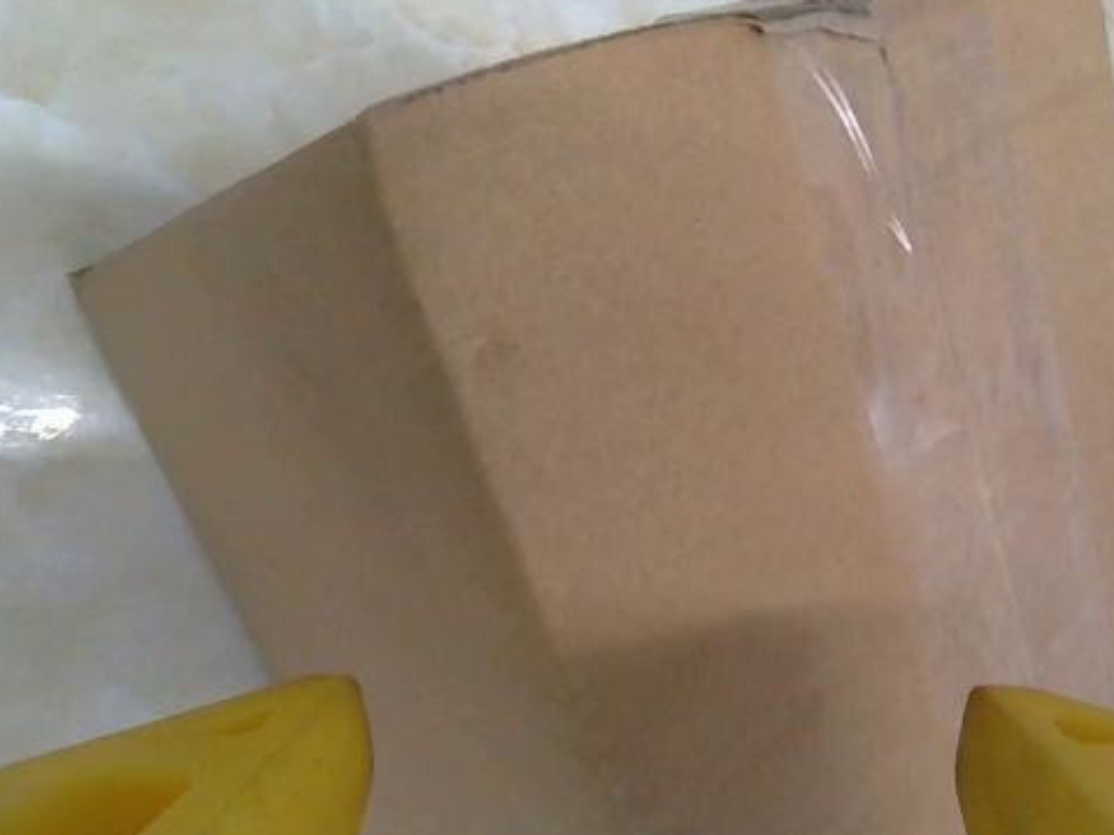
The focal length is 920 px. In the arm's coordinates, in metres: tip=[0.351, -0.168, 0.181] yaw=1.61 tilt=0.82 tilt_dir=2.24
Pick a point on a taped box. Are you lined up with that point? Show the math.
Taped box: pixel (663, 403)
Where the gripper would land if lowered straight down: (664, 728)
Error right in the image ≈ -0.002 m
Error up in the image ≈ 0.033 m
Image right, in the arm's axes = (cos(yaw), sin(yaw)) = (cos(1.61), sin(1.61)) = (-0.039, 0.999)
Image up, in the arm's axes = (-sin(yaw), cos(yaw)) = (-0.999, -0.039)
Move = error right × image right + error up × image up = -0.002 × (-0.039, 0.999) + 0.033 × (-0.999, -0.039) = (-0.033, -0.003) m
Target = tip + move = (0.351, -0.168) + (-0.033, -0.003) = (0.318, -0.171) m
Distance to move = √((-0.033)² + (-0.003)²) = 0.033 m
Lined up (within 0.02 m)? 0.033 ≥ 0.02, so no
